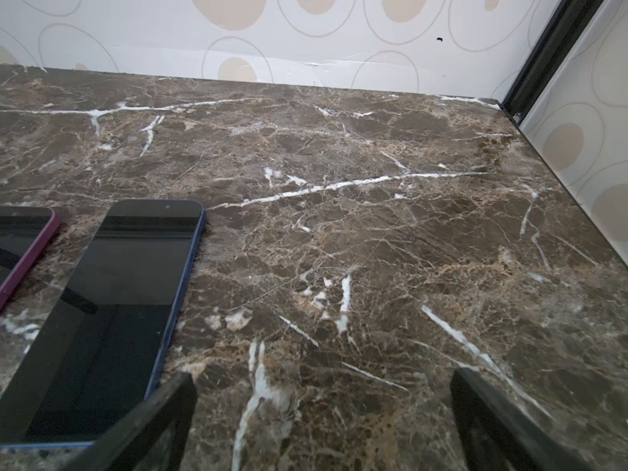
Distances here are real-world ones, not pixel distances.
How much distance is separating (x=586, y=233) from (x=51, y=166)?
0.481m

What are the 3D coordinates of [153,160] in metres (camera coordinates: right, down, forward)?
(-0.152, -0.067, 0.256)

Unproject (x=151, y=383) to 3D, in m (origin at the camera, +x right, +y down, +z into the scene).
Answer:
(-0.085, 0.073, 0.142)

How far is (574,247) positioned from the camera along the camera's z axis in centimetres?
21.4

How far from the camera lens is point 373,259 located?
200 millimetres

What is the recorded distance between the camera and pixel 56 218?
20.2cm

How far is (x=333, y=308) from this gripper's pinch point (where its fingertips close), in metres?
0.083

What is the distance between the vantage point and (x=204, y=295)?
17.9 centimetres

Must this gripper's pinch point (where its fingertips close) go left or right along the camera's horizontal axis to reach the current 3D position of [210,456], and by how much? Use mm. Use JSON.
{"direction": "left", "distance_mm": 53}

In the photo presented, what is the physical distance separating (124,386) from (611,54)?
52.8 centimetres

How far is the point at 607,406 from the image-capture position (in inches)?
5.78

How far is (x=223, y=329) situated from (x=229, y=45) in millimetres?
370

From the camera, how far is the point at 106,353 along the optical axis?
150 millimetres

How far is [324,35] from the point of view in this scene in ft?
1.168

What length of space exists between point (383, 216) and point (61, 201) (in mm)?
266

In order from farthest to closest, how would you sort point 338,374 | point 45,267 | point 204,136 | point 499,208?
point 204,136 > point 499,208 > point 45,267 > point 338,374

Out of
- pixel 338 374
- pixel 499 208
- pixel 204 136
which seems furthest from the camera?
pixel 204 136

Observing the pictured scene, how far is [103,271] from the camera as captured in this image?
177 mm

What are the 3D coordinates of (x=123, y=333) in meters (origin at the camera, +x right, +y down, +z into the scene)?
(-0.110, 0.053, 0.156)

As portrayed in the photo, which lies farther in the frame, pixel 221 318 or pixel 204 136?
pixel 204 136

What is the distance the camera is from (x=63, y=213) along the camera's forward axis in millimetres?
215

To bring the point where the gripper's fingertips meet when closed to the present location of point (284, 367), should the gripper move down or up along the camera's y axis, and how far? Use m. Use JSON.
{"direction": "down", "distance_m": 0.022}

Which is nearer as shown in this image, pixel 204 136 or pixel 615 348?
pixel 615 348

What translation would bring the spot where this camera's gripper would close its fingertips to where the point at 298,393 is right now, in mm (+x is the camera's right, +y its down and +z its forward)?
(-11, 32, 53)

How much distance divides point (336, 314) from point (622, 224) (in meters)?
0.332

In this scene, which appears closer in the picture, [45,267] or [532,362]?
[532,362]
